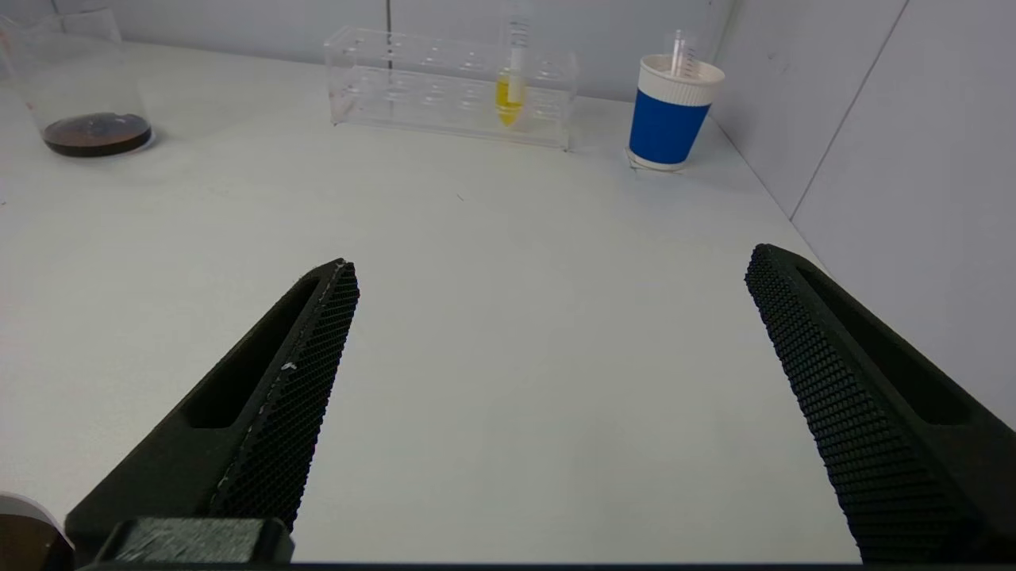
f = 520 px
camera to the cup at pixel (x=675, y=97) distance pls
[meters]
0.456 m
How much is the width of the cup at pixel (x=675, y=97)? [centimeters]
6.2 cm
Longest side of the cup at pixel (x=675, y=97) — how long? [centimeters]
8.9 cm
